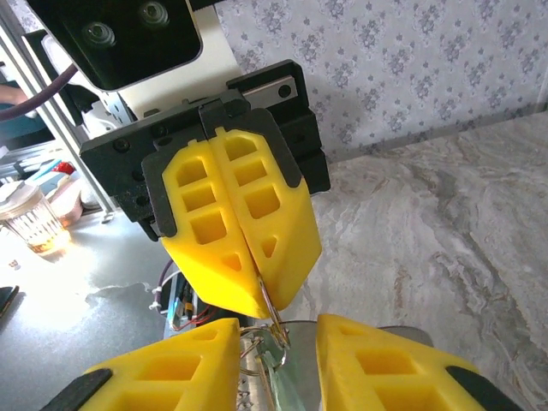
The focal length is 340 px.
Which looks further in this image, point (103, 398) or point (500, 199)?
point (500, 199)

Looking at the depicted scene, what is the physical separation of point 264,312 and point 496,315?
408mm

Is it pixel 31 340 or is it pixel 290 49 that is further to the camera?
pixel 290 49

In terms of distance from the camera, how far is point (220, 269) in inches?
3.90

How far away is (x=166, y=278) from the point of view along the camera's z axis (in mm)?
546

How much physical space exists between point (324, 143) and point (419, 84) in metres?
0.232

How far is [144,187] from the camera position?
0.150 m

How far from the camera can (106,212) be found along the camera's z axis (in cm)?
74.1

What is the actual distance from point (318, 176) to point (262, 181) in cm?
6.8

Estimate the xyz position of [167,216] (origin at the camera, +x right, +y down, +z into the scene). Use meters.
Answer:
(-0.035, 0.003, 0.110)

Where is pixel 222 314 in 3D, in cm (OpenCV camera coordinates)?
(-7.3, 15.0, 46.0)

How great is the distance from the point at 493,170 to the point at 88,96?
65.5 centimetres

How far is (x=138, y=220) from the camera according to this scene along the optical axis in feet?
0.527

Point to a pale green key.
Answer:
(284,380)

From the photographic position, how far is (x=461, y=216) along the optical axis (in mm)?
525

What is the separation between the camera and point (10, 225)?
0.621m

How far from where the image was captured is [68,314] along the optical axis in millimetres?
529

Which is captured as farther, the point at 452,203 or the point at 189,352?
the point at 452,203
